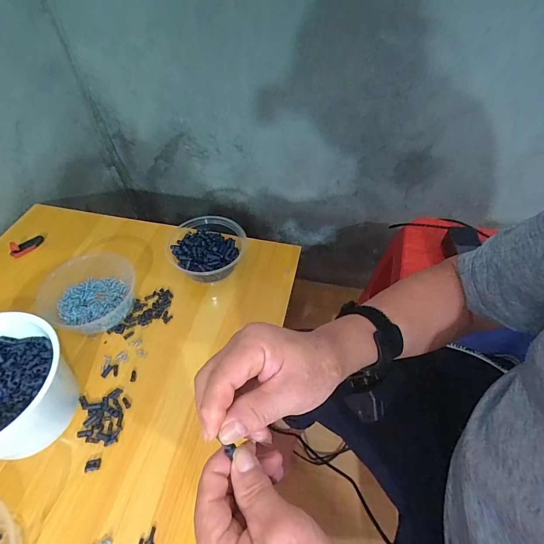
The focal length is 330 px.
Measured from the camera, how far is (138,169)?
93.0 cm

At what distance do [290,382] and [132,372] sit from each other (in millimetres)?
333

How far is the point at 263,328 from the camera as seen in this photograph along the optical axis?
25.0cm

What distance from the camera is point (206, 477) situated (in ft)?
0.717

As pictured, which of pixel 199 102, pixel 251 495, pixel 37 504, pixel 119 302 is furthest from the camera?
pixel 199 102

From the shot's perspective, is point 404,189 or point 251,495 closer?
point 251,495

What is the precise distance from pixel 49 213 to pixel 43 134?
184 millimetres

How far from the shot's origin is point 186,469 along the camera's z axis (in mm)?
412

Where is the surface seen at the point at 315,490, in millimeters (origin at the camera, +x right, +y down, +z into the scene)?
(107, 538, 818)

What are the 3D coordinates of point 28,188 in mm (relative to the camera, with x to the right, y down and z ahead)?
(-511, -176, 697)

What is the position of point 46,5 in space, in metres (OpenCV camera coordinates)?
(-0.437, -0.517, 0.645)

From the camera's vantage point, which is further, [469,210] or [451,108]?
[469,210]

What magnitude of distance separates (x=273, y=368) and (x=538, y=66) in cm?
84.7

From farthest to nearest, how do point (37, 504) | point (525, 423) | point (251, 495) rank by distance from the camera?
point (37, 504)
point (525, 423)
point (251, 495)

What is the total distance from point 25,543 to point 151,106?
79.3cm

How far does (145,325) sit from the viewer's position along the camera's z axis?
527 mm

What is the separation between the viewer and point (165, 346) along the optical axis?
0.509 m

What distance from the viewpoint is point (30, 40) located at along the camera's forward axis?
0.632 metres

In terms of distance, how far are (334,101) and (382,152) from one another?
0.202 metres

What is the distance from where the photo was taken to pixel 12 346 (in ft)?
1.414

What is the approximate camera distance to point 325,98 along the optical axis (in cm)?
64.2

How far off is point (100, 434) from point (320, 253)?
0.800 meters

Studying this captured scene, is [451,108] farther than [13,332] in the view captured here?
Yes
